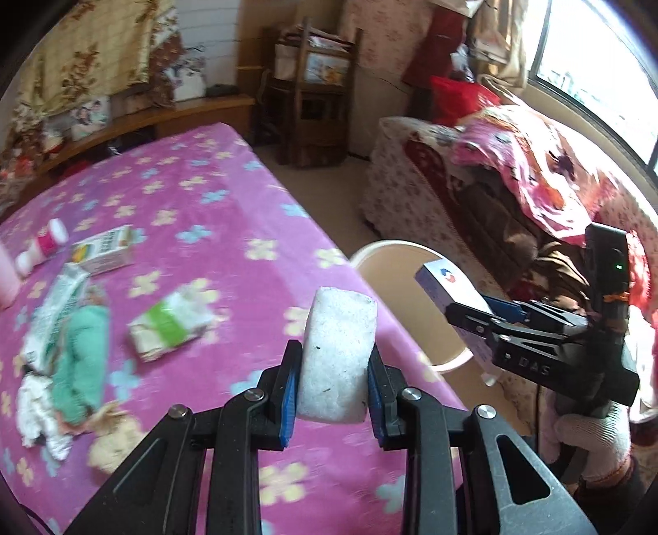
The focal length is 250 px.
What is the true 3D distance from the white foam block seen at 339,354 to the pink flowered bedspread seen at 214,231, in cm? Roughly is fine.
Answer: 27
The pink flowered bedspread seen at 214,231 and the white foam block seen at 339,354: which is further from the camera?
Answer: pink flowered bedspread
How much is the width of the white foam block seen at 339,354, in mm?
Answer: 27
